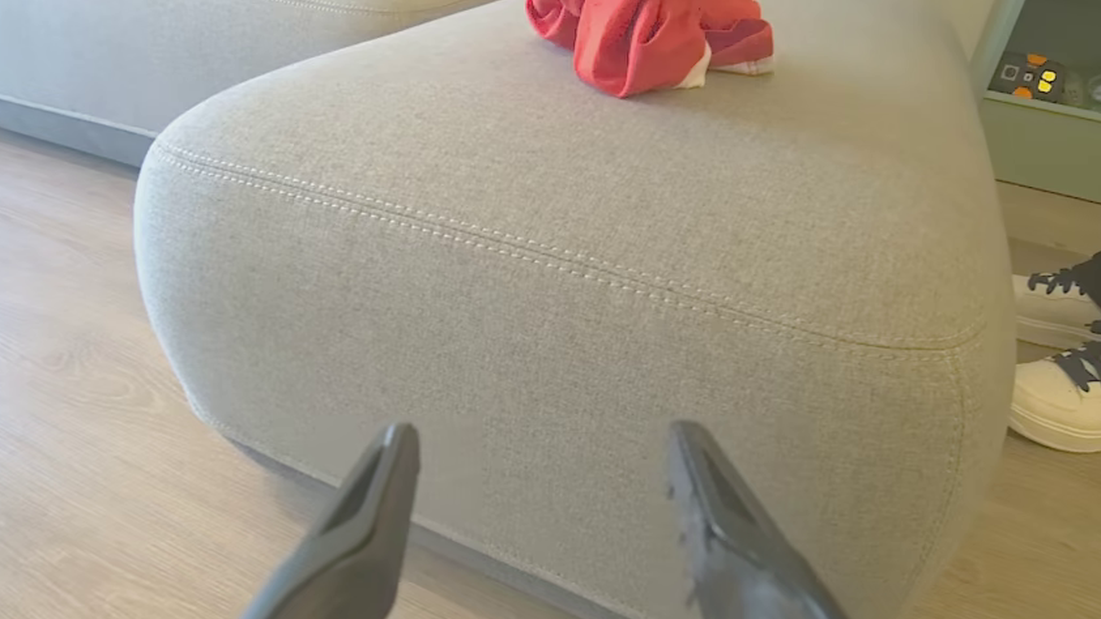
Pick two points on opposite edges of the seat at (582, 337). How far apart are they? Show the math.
Real span: about 55.3 cm
Edges: (189, 402), (1009, 268)
Apparent span = sqrt((1009 - 189)^2 + (402 - 268)^2) = 831 px
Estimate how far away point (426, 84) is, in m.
0.409
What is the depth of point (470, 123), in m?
0.368
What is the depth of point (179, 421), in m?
0.668
